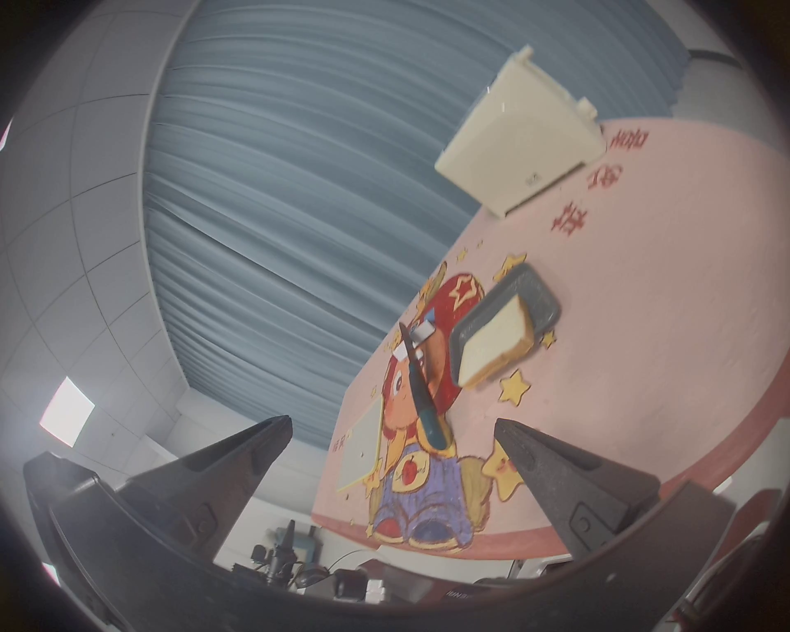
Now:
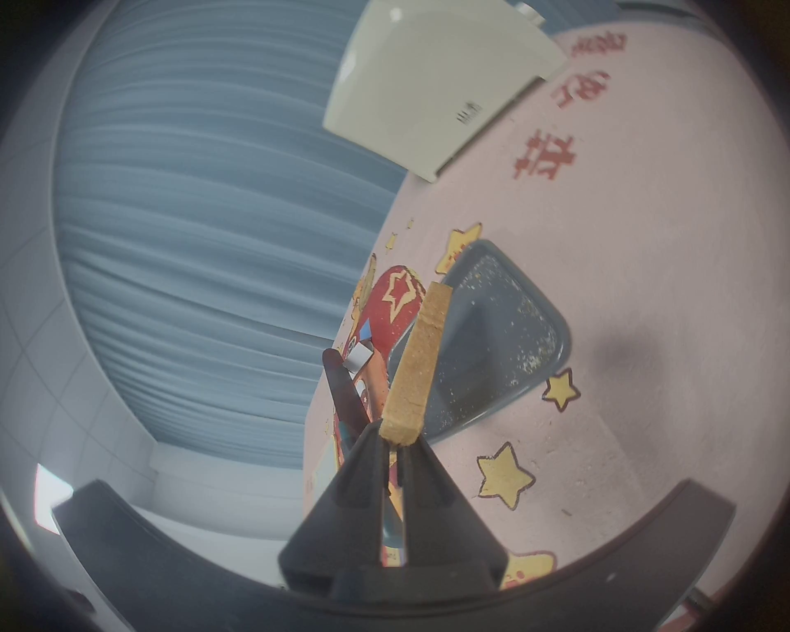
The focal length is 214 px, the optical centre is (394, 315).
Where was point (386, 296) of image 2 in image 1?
[453, 292]
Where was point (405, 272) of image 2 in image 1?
[471, 277]
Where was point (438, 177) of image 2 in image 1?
[506, 216]
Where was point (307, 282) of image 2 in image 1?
[373, 275]
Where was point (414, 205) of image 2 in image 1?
[485, 231]
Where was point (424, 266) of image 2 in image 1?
[485, 274]
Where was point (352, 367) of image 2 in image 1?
[416, 339]
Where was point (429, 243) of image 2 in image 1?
[492, 260]
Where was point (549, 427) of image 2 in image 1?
[540, 357]
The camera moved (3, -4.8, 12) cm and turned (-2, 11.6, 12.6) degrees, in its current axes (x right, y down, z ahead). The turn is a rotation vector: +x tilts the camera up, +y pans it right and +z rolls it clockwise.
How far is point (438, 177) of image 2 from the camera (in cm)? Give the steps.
In image 1: (506, 216)
Lens distortion: too large to triangulate
Estimated depth ≈ 24.8 cm
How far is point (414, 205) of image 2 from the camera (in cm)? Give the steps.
In image 1: (485, 231)
Lens distortion: too large to triangulate
Estimated depth ≈ 30.0 cm
